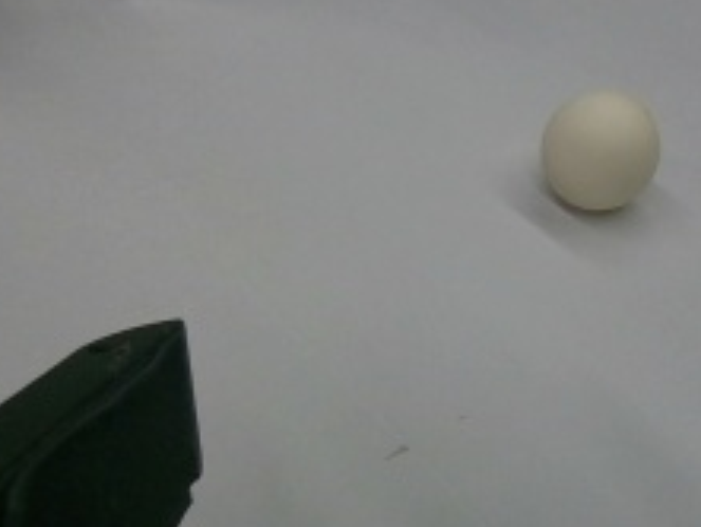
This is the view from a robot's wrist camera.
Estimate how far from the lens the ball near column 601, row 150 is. 21.2 centimeters
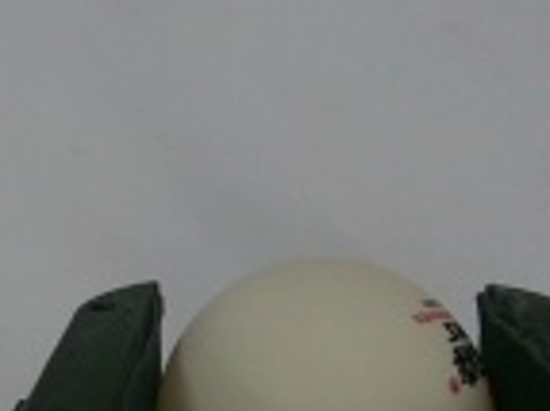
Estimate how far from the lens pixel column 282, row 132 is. 20.7 centimeters
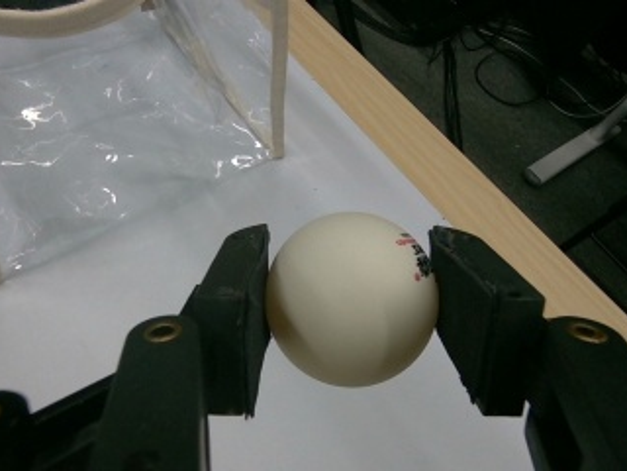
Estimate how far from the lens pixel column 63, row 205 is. 32.7 centimeters
